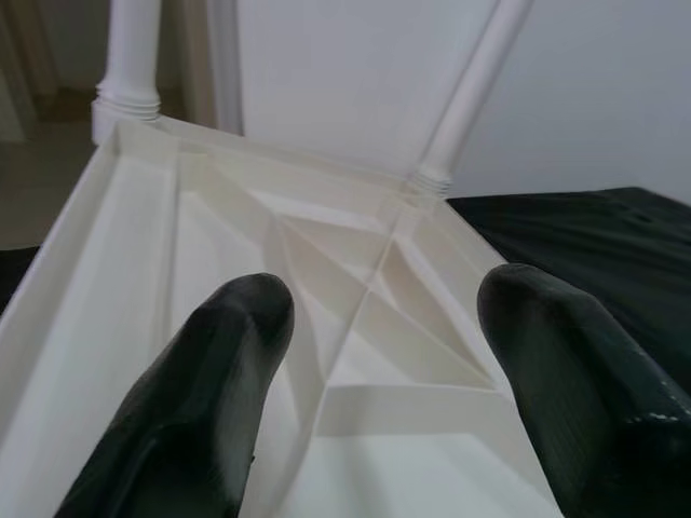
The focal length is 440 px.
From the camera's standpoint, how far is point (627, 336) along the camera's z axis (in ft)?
0.222

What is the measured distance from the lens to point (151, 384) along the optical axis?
0.205 ft

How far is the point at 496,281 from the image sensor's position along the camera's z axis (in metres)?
0.096

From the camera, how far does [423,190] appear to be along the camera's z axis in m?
0.435

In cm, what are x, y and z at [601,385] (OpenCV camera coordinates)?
(3.5, 1.8, 6.1)

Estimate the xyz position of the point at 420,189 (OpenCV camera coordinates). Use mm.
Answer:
(70, -68, 435)

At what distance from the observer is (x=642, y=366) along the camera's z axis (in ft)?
0.202

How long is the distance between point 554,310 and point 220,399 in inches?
2.17

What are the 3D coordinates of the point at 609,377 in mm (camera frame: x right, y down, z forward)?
(36, 16, 60)

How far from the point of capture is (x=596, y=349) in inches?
2.53

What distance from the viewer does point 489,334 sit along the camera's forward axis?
9.9 centimetres

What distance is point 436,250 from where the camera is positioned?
1.232ft

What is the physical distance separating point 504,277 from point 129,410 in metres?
0.073

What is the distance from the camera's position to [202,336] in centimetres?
6.9

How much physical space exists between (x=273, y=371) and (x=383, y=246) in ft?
0.934

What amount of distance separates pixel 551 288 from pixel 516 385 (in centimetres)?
2.0
